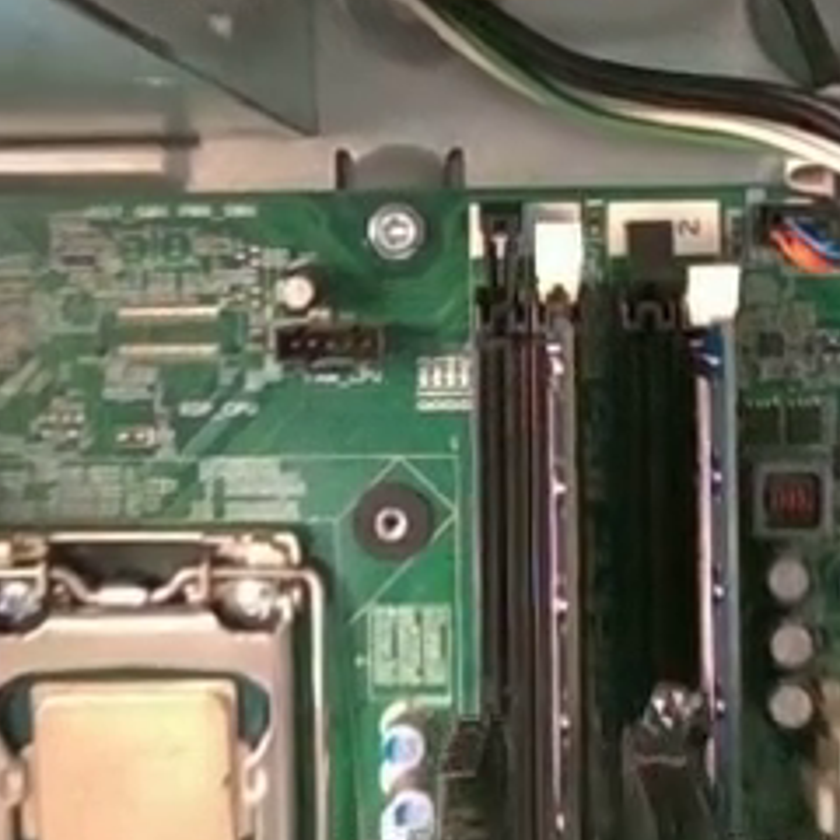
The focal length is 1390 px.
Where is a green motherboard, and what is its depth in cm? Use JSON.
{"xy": [173, 323], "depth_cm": 20.7}
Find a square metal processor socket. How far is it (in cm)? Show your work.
Pixel: (131, 726)
Edge pixels: (25, 797), (235, 787)
Size in pixels = √((235 − 25)² + (797 − 787)²) = 210 px
Real size ≈ 3.1 cm
Depth = focal length × real size ÷ size in pixels = 1390 × 3.1 ÷ 210 = 20.5 cm
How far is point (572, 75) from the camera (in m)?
0.201
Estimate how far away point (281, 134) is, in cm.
21.1
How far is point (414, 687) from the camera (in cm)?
20.7
